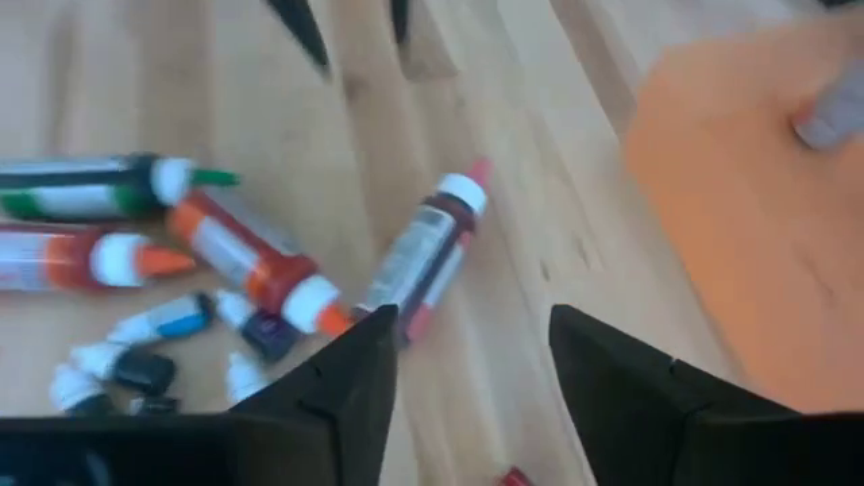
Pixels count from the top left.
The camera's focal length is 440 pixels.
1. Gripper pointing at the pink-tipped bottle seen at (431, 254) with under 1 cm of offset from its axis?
No.
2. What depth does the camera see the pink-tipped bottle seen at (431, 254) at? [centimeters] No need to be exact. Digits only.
22
